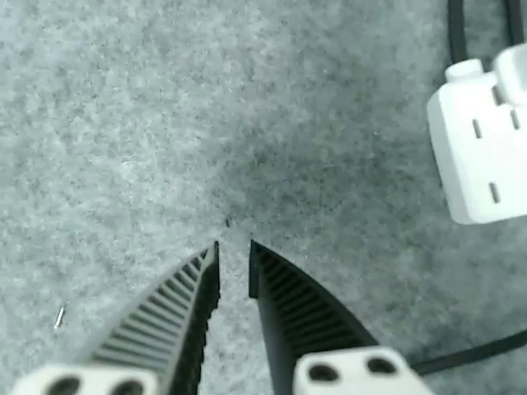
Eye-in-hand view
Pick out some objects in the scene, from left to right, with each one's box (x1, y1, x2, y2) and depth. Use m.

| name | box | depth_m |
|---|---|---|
| small metal pin | [54, 305, 66, 330] | 0.163 |
| black power cable | [411, 330, 527, 375] | 0.144 |
| white power plug | [427, 44, 527, 224] | 0.126 |
| black power cable | [448, 0, 525, 63] | 0.140 |

